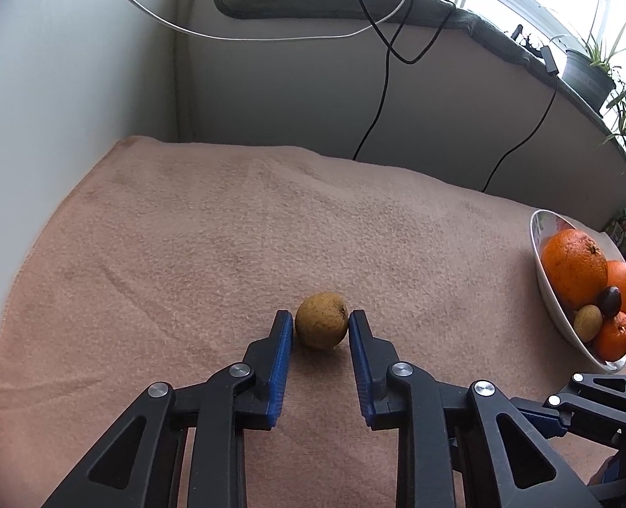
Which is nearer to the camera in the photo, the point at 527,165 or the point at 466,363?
the point at 466,363

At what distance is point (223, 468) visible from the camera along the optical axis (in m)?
0.044

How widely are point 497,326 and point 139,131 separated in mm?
369

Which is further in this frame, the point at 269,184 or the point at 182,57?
the point at 182,57

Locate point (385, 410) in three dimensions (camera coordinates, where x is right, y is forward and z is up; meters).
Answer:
(0.020, 0.067, -0.045)

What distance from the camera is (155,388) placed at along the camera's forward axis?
2.60 inches

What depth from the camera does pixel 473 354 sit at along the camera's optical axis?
130 millimetres

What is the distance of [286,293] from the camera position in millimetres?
138

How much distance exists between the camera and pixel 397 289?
0.152 m

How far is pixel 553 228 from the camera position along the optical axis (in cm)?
19.8

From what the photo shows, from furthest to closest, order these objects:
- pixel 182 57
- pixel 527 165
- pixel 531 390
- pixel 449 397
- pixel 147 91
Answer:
1. pixel 527 165
2. pixel 182 57
3. pixel 147 91
4. pixel 531 390
5. pixel 449 397

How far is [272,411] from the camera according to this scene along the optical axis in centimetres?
6.9

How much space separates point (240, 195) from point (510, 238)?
0.237 meters

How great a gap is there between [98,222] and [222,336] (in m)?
0.118

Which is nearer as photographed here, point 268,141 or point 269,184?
point 269,184

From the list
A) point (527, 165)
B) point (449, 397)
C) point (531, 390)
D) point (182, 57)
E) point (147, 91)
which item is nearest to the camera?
point (449, 397)

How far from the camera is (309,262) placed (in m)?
0.152

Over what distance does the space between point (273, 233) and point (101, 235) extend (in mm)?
114

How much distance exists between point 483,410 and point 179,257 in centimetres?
15.3

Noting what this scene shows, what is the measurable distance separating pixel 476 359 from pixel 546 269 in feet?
0.344

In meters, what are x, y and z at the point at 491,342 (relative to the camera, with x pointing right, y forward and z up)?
(0.109, 0.136, -0.056)

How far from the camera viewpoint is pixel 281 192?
185mm

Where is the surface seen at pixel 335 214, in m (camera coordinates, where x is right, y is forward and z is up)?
(0.015, 0.179, 0.026)
